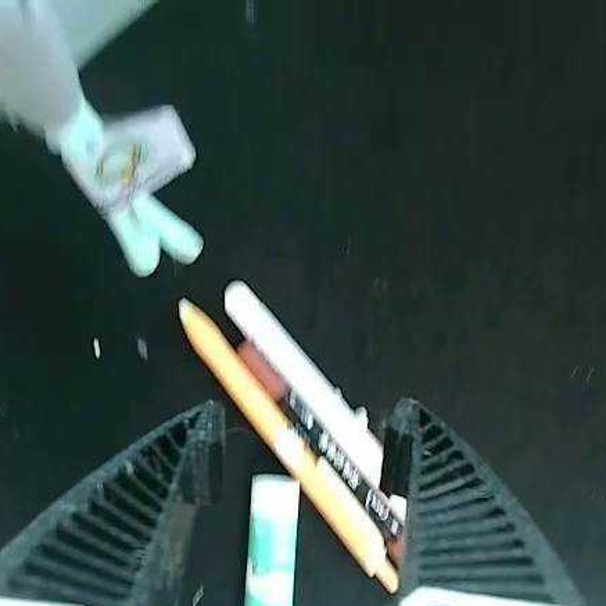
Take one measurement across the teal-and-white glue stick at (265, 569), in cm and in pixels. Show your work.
Physical size ~ 2.1 cm
Endpoints: (246, 569), (295, 571)
Apparent size = sqrt((295 - 246)**2 + (571 - 569)**2) = 49 px
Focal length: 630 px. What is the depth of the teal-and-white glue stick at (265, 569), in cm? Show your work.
Distance from the camera = focal length * physical size / apparent size = 630 * 2.1 / 49 = 27.0 cm
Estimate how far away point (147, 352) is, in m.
0.293
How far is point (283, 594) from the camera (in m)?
0.268
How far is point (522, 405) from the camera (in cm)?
28.4
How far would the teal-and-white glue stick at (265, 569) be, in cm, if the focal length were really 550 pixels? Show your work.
Distance from the camera = focal length * physical size / apparent size = 550 * 2.1 / 49 = 23.6 cm
